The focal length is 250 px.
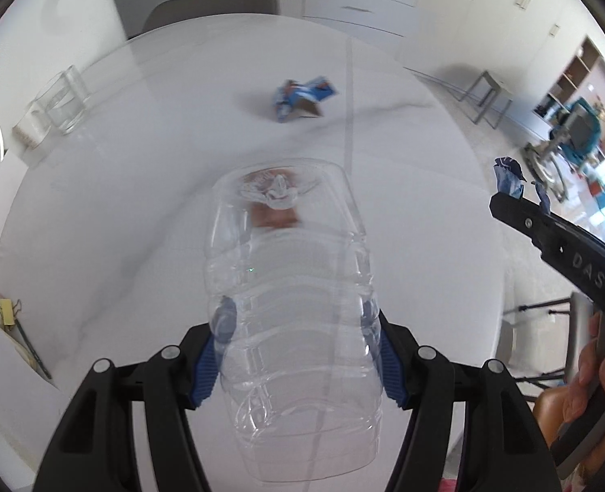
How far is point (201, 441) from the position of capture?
0.18m

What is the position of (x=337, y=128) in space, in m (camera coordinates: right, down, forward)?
(0.048, -0.160, 0.312)

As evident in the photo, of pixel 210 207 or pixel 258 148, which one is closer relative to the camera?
pixel 210 207

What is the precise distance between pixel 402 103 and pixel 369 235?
26.2cm

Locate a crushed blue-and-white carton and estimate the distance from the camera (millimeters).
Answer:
[302,96], 274 millimeters

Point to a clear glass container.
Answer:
[60,102]

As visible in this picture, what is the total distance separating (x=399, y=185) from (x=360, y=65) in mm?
286

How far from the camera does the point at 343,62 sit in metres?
0.38

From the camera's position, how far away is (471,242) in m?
0.27

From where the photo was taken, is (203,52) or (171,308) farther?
(203,52)

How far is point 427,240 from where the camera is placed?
0.877 ft

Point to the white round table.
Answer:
(139,223)

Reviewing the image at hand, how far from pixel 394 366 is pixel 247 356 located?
7.4 cm

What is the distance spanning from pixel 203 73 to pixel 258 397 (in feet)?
1.58

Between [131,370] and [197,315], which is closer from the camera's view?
[131,370]

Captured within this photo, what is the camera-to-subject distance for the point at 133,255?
0.774ft

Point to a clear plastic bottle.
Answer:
[285, 248]

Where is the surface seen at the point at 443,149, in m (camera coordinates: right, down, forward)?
(0.219, -0.148, 0.321)

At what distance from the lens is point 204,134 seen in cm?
29.5

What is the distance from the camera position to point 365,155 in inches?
11.80

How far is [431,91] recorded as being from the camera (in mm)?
1533
